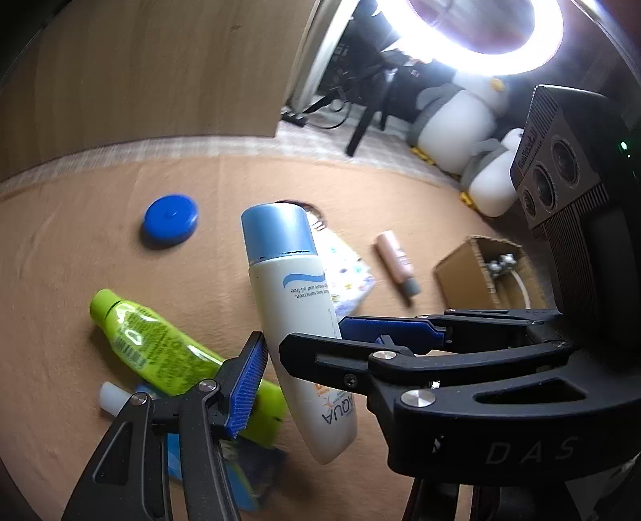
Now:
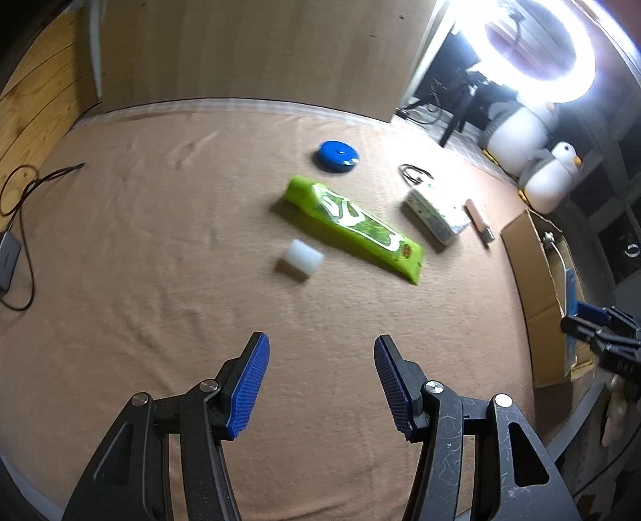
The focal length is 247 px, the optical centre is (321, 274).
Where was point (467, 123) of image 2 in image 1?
[390, 117]
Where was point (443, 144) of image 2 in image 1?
[352, 152]
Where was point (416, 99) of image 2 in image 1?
[318, 97]
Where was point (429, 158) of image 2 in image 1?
[324, 180]
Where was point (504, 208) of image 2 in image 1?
[441, 229]
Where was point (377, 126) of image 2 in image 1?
[253, 147]
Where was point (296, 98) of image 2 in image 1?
[152, 133]
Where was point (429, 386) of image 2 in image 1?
on the gripper
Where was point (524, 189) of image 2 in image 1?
[468, 191]
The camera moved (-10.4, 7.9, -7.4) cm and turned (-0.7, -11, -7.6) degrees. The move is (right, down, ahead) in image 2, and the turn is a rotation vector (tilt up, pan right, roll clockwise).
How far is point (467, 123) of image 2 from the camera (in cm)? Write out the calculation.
Same point in image 1: (390, 117)
Lens distortion: too large to triangulate
Depth by eye ≈ 48.3 cm
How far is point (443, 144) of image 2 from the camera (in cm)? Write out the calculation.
Same point in image 1: (352, 152)
Lens distortion: too large to triangulate
Depth by eye ≈ 38.7 cm
